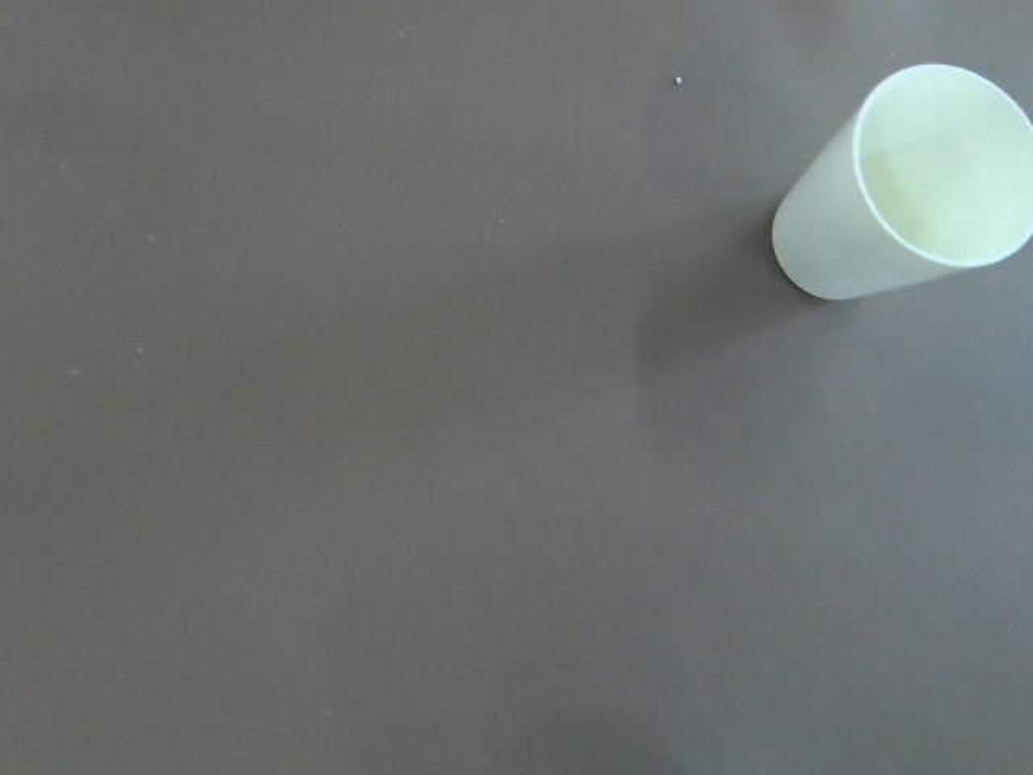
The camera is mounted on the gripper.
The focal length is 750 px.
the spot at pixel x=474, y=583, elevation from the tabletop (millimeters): 0
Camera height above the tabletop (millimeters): 308
